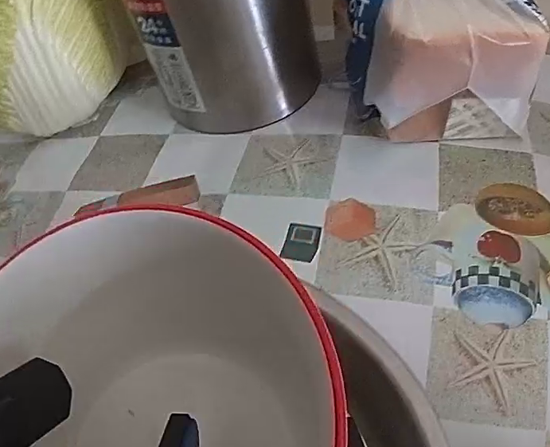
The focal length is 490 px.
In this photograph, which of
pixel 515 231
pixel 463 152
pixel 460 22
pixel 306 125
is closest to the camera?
pixel 460 22

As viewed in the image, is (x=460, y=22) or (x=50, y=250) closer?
(x=50, y=250)

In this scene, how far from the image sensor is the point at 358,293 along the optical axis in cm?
26.1

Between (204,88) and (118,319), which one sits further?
(204,88)

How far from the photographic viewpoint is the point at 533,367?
8.62 inches

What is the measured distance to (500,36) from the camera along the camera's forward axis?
237mm

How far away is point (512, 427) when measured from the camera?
0.667ft

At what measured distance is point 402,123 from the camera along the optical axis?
30.0 centimetres

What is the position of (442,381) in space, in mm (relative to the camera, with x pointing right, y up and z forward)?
(84, -76, 224)

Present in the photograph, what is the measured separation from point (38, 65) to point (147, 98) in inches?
4.35

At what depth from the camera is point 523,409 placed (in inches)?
8.16

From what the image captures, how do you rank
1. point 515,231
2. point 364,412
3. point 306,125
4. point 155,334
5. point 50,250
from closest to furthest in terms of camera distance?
point 50,250 < point 155,334 < point 364,412 < point 515,231 < point 306,125

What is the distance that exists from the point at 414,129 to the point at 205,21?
148mm

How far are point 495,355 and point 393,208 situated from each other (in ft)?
0.348

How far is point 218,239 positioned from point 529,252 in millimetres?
214

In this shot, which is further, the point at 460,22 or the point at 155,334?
the point at 460,22

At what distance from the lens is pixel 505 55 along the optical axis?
0.799 ft

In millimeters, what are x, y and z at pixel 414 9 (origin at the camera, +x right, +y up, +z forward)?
(74, 117, 239)

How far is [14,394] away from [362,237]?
212mm

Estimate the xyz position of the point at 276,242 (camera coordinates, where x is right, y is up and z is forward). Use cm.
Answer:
(0.1, -1.1, 28.7)

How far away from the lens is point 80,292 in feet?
0.447

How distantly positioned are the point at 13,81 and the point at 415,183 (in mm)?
291

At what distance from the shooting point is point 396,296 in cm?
25.6
